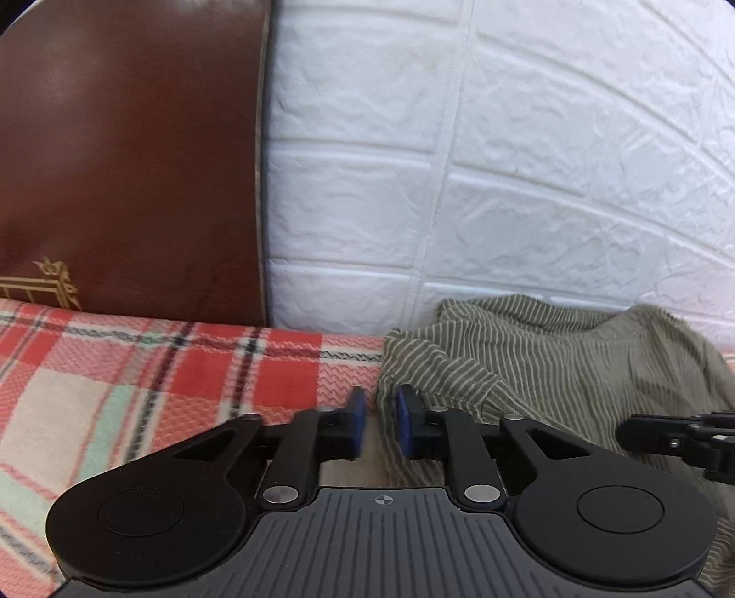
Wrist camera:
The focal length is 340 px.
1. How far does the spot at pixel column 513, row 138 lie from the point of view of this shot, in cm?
Approximately 15.8 cm.
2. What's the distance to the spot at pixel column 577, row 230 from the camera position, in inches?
Approximately 7.6 in.
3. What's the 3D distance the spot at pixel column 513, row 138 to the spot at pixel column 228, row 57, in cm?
Approximately 14.9 cm.
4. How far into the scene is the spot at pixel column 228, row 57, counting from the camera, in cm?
Approximately 11.3 cm.
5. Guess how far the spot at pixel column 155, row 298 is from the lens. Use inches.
Approximately 7.4 in.
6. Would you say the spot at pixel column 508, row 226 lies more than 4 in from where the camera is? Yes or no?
Yes.
